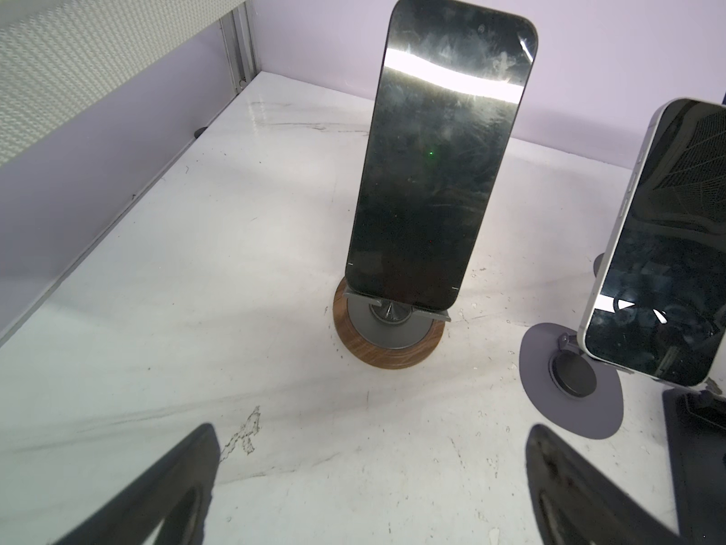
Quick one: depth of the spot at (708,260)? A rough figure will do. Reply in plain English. Looking through the camera, the spot at (708,260) is about 166 millimetres away.
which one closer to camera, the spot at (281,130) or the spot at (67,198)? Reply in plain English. Between the spot at (281,130) and the spot at (67,198), the one more in the foreground is the spot at (67,198).
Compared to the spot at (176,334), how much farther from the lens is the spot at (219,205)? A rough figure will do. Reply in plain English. The offset in depth of the spot at (219,205) relative to the spot at (176,334) is 69 millimetres.
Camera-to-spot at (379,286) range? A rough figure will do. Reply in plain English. From the lens, the spot at (379,286) is about 190 millimetres away.
